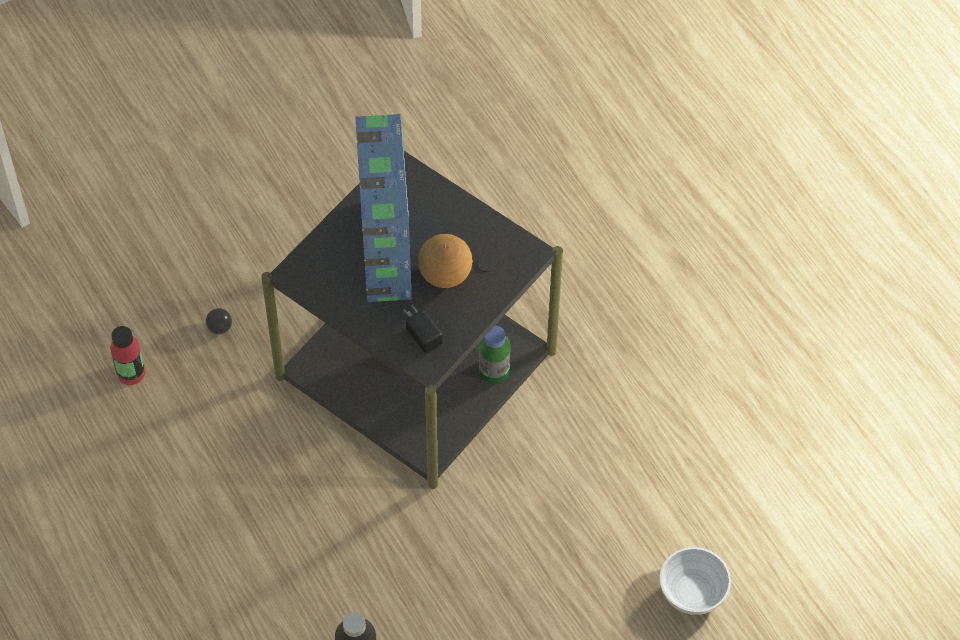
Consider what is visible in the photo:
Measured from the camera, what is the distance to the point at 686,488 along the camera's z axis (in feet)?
11.020

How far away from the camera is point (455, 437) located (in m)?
3.381

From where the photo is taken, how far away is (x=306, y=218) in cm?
359.9

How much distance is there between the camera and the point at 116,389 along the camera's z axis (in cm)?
343.9

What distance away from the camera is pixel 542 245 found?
10.643ft

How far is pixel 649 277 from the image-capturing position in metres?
3.547

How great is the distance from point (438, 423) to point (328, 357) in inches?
7.82

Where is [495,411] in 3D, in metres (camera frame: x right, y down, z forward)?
(0.023, 0.135, 3.413)

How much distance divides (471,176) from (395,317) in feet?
1.711

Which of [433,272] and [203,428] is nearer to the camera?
[433,272]

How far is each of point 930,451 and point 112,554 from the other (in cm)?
119.3

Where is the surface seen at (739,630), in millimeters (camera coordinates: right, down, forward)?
(363, 434, 3244)

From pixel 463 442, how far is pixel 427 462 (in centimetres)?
9.8

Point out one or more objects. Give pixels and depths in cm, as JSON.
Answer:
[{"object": "box", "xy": [384, 207], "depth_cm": 302.9}, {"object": "ball", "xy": [218, 321], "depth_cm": 345.8}]

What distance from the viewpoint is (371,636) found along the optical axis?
3.119 meters

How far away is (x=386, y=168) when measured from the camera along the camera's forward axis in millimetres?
3061

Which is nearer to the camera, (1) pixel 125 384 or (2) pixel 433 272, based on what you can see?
(2) pixel 433 272

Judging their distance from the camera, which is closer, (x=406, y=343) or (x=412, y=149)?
(x=406, y=343)
